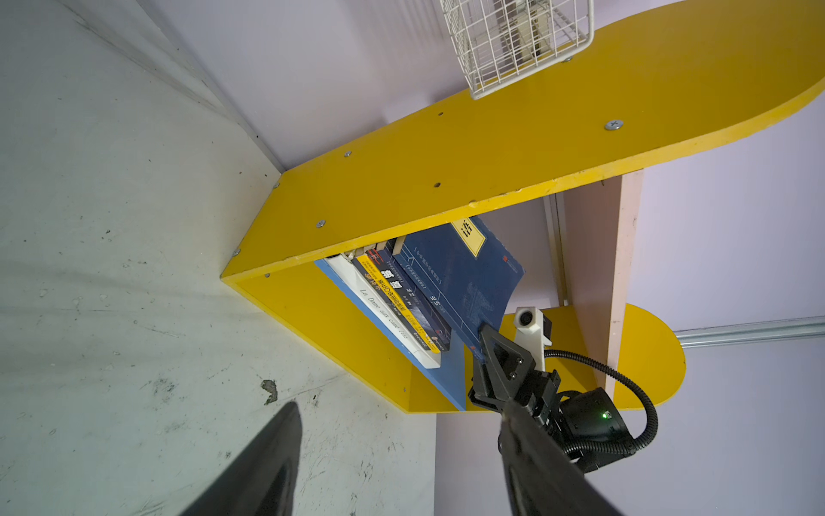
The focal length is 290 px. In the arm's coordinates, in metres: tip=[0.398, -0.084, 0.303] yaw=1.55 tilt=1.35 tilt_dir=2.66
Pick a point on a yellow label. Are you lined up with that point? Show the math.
Yellow label: pixel (474, 239)
Where the gripper would land if it went straight down: (27, 447)
Gap right in the picture ≈ 0.215 m
Gap up in the picture ≈ 0.215 m
Picture right, in the arm's axes = (cos(yaw), sin(yaw)) = (cos(1.55), sin(1.55)) = (0.021, 1.000)
Picture up, in the arm's axes = (-sin(yaw), cos(yaw)) = (-1.000, 0.021)
Move = gap right × picture right + gap up × picture up = 0.215 × (0.021, 1.000) + 0.215 × (-1.000, 0.021) = (-0.210, 0.220) m
Target = tip + move = (0.398, -0.084) + (-0.210, 0.220) = (0.188, 0.136) m
Distance to move = √((-0.210)² + 0.220²) = 0.304 m
Lined up (within 0.02 m)? 0.304 ≥ 0.02, so no
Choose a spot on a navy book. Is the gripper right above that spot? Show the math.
Navy book: pixel (462, 267)
Where the gripper would land if it went straight down: (27, 447)
Gap right in the picture ≈ 0.205 m
Gap up in the picture ≈ 0.174 m
Picture right, in the arm's axes = (cos(yaw), sin(yaw)) = (cos(1.55), sin(1.55)) = (0.021, 1.000)
Picture up, in the arm's axes = (-sin(yaw), cos(yaw)) = (-1.000, 0.021)
Move = gap right × picture right + gap up × picture up = 0.205 × (0.021, 1.000) + 0.174 × (-1.000, 0.021) = (-0.170, 0.209) m
Target = tip + move = (0.398, -0.084) + (-0.170, 0.209) = (0.228, 0.125) m
Distance to move = √((-0.170)² + 0.209²) = 0.269 m
Lined up (within 0.02 m)? 0.269 ≥ 0.02, so no
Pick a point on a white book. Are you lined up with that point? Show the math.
White book: pixel (374, 303)
Where the gripper would land if it went straight down: (27, 447)
Gap right in the picture ≈ 0.173 m
Gap up in the picture ≈ 0.139 m
Picture right, in the arm's axes = (cos(yaw), sin(yaw)) = (cos(1.55), sin(1.55)) = (0.021, 1.000)
Picture up, in the arm's axes = (-sin(yaw), cos(yaw)) = (-1.000, 0.021)
Move = gap right × picture right + gap up × picture up = 0.173 × (0.021, 1.000) + 0.139 × (-1.000, 0.021) = (-0.135, 0.176) m
Target = tip + move = (0.398, -0.084) + (-0.135, 0.176) = (0.263, 0.092) m
Distance to move = √((-0.135)² + 0.176²) = 0.222 m
Lined up (within 0.02 m)? 0.222 ≥ 0.02, so no
